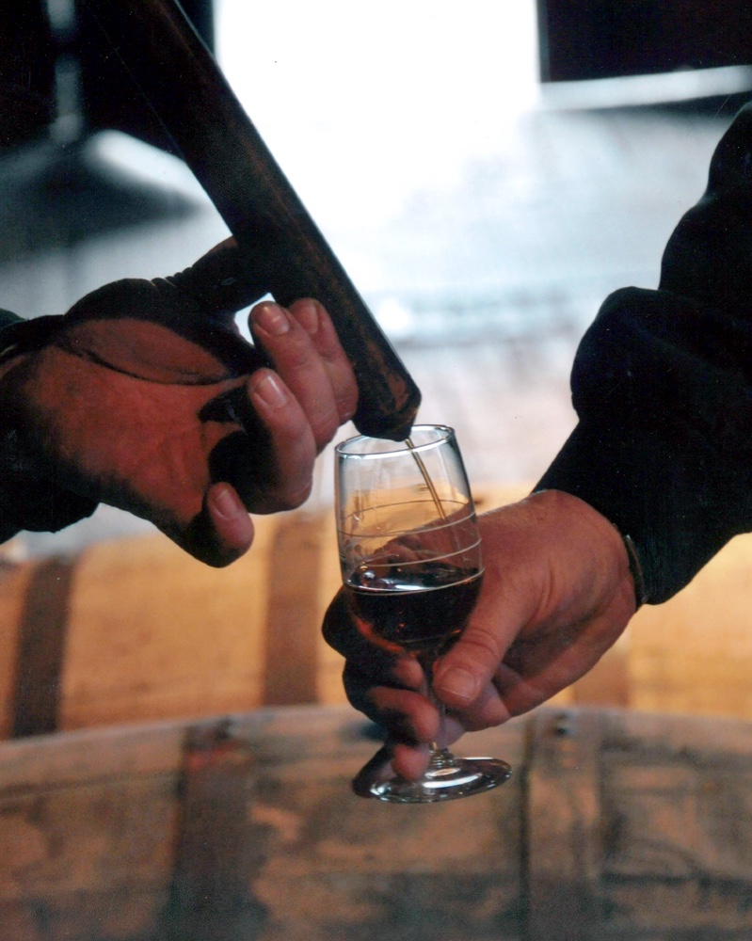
Need depth of the rim of glass from the camera. Round it. Tell me briefly. Answer: Roughly 57 cm.
Distance from camera: which is greater, the surface at x=61, y=312 or the surface at x=432, y=358? Tell me briefly. Answer: Farther: the surface at x=432, y=358
How far away does the glass foot base sit from the point where this was shot? Round it. Tell me briefly. Answer: Roughly 57 cm from the viewpoint.
Is the surface at x=274, y=557 farther from the camera than the surface at x=73, y=245, or is it the other way around? Tell me briefly. Answer: The surface at x=274, y=557, it's more distant.
What is the Euclidean distance between the glass foot base located at x=446, y=780 and the rim of glass located at x=397, y=444? Round it. Tell me briefly. Answer: My estimate is 14 cm.
